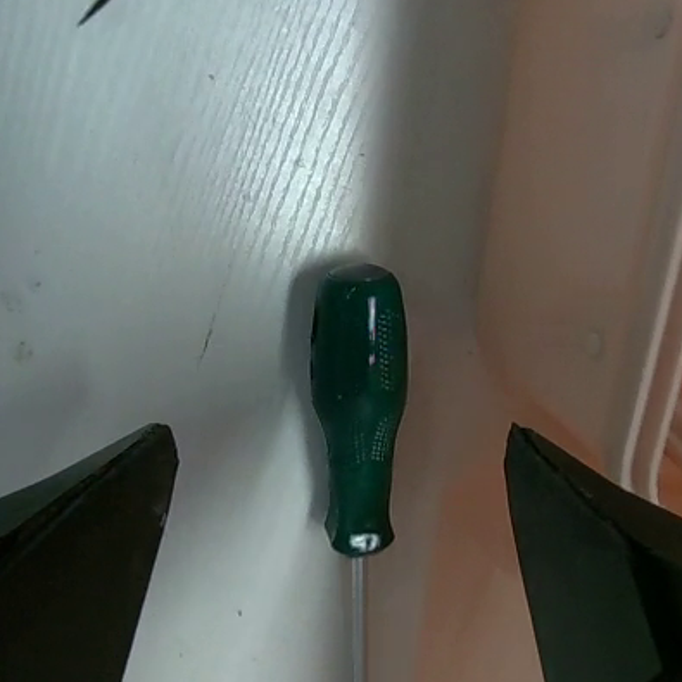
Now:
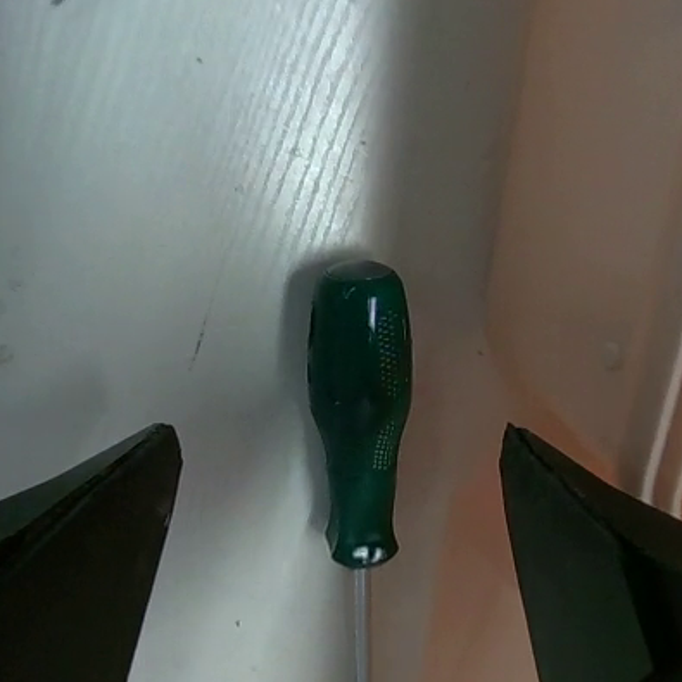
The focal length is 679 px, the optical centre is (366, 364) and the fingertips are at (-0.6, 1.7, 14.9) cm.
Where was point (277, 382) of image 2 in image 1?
[280, 379]
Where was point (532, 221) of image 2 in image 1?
[519, 227]
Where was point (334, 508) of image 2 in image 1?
[333, 499]
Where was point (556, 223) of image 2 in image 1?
[541, 227]
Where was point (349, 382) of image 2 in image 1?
[350, 377]
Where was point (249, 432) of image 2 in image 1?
[252, 427]
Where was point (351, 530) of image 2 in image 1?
[349, 519]
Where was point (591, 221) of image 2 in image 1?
[572, 225]
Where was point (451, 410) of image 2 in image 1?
[443, 405]
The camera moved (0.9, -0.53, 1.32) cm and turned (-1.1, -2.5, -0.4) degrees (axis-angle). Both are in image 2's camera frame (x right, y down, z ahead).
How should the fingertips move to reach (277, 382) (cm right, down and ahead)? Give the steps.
Match in image 1: (280, 379)
Lens distortion: small
Without the rotation = (280, 379) rotated by (1.1, 2.5, 0.4) degrees = (310, 365)
Disparity in x = 310 − 277 = 33 px
Pixels from centre = 310 − 366 = -56 px
Depth = (focal length × move right − pixels from centre × move ahead) / disparity = (679 × 0.9 − (-56) × 1.32) / 33 = (611.1 − (-73.92)) / 33 = 685.02 / 33 = 20.8 cm
Right of the camera = (x − centre x) × depth / focal length = (277 − 366) × 20.8 / 679 = -2.7 cm
Down from the camera = (y − centre y) × depth / focal length = (382 − 364) × 20.8 / 679 = 0.6 cm
Offset = (right, down, depth) − fingertips = (-2.7, 0.6, 20.8) − (-0.6, 1.7, 14.9) = (-2.1, -1.1, 5.9) cm
Between the fingers? no
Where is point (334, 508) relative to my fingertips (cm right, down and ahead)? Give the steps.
Match in image 1: (333, 499)
Lens distortion: small
Without the rotation = (333, 499) rotated by (1.1, 2.5, 0.4) degrees = (362, 485)
Disparity in x = 362 − 334 = 28 px
Pixels from centre = 362 − 366 = -4 px
Depth = (focal length × move right − pixels from centre × move ahead) / disparity = (679 × 0.9 − (-4) × 1.32) / 28 = (611.1 − (-5.28)) / 28 = 616.38 / 28 = 22.0 cm
Right of the camera = (x − centre x) × depth / focal length = (334 − 366) × 22.0 / 679 = -1.0 cm
Down from the camera = (y − centre y) × depth / focal length = (508 − 364) × 22.0 / 679 = 4.7 cm
Offset = (right, down, depth) − fingertips = (-1.0, 4.7, 22.0) − (-0.6, 1.7, 14.9) = (-0.4, 3.0, 7.1) cm
Between the fingers? no
